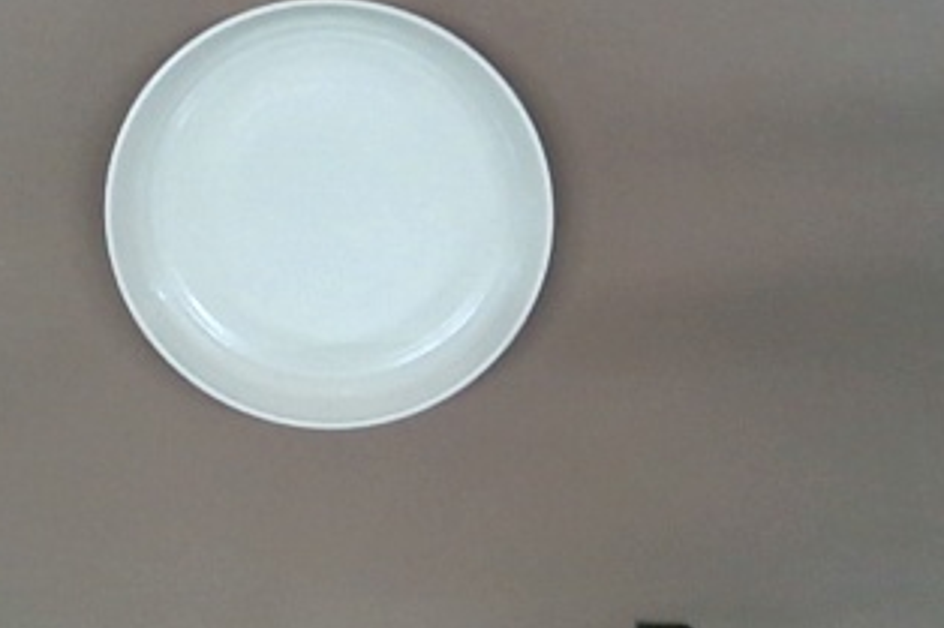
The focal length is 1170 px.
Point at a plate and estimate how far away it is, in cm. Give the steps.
Location: (326, 205)
Opposite edges: (106, 213), (551, 213)
Apparent size = 551 − 106 = 445 px
True size ≈ 19.8 cm
Depth = focal length × true size ÷ apparent size = 1170 × 19.8 ÷ 445 = 52.1 cm
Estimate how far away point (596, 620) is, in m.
0.600
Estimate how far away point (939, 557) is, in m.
0.587
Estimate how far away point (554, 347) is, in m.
0.558
